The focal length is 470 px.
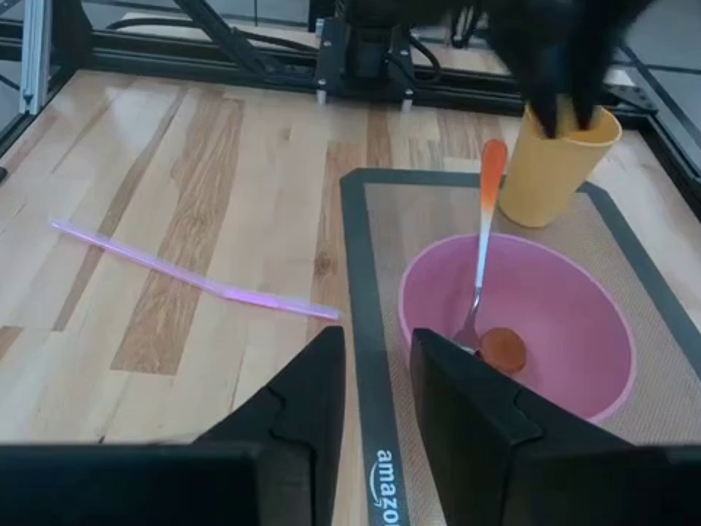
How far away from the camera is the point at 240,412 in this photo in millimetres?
66

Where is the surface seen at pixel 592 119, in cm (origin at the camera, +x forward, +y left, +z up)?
(29.1, -14.6, 8.7)

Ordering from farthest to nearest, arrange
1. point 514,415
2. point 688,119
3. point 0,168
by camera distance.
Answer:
point 688,119 → point 0,168 → point 514,415

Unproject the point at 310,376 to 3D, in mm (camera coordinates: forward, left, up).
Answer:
(78, 7, -19)

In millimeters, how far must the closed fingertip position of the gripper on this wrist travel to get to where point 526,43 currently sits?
229

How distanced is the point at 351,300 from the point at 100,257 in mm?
212

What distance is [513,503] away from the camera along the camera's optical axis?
0.059 m

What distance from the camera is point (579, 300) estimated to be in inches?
13.24

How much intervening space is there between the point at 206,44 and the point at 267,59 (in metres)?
0.088

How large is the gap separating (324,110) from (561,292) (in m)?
0.360

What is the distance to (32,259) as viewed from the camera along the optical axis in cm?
37.6

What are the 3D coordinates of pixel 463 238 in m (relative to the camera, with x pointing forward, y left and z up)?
(0.344, -0.081, 0.017)

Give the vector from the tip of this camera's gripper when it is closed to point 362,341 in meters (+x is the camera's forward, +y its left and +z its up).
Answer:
(0.252, -0.002, -0.040)

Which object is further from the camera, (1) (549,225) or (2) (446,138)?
(2) (446,138)

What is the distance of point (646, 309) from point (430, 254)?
0.224 m

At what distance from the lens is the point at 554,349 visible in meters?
0.350

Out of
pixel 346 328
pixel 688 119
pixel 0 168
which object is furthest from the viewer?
pixel 688 119

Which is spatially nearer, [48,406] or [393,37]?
[48,406]

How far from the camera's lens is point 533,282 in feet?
1.169

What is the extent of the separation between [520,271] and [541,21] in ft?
0.572

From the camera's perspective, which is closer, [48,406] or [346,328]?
[48,406]

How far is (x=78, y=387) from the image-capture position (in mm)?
309

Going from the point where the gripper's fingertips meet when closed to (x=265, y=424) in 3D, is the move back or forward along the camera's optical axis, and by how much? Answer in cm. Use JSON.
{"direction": "back", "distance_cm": 4.7}

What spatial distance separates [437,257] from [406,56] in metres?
0.372

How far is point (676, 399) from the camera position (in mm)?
360

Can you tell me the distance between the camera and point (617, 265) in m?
0.451

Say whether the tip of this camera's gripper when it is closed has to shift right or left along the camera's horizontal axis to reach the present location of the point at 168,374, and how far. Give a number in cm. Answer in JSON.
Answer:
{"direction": "left", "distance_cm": 13.4}
